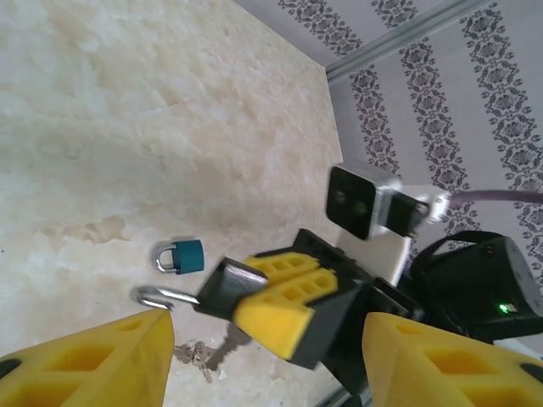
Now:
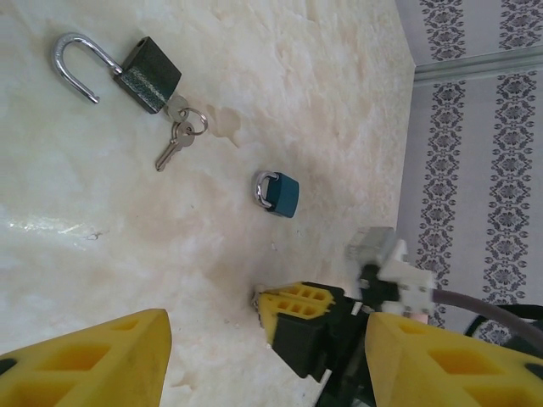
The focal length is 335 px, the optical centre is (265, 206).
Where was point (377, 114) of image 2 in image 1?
[287, 135]
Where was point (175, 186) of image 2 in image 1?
[76, 295]
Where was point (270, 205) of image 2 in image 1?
[175, 270]
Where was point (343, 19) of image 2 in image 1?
[211, 82]
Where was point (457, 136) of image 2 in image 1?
[383, 116]
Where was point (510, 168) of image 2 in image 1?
[435, 130]
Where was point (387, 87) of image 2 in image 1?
[292, 106]
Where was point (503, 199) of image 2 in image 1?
[439, 160]
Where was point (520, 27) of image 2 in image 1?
[394, 8]
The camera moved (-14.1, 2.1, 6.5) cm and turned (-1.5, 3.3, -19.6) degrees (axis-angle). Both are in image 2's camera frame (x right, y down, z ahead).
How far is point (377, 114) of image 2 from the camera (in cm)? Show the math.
In image 1: (287, 135)
Lens distortion: small
With the camera's turn undone = (287, 135) rotated by (1.5, -3.3, 19.6) degrees = (292, 135)
Shift in x = 292 - 377 = -85 px
Pixels from centre = 292 - 265 = 27 px
Depth = (focal length * move right - pixels from centre * move ahead) / shift = (335 * (-14.1) - 27 * 6.5) / (-85) = (-4723.5 - 175.5) / (-85) = -4899 / (-85) = 57.6 cm
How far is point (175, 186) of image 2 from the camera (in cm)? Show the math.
In image 1: (76, 295)
Lens distortion: small
With the camera's turn undone = (76, 295) rotated by (1.5, -3.3, 19.6) degrees = (32, 215)
Shift in x = 32 - 175 = -143 px
Pixels from centre = 32 - 265 = -233 px
Depth = (focal length * move right - pixels from centre * move ahead) / shift = (335 * (-14.1) - (-233) * 6.5) / (-143) = (-4723.5 - (-1514.5)) / (-143) = -3209 / (-143) = 22.4 cm
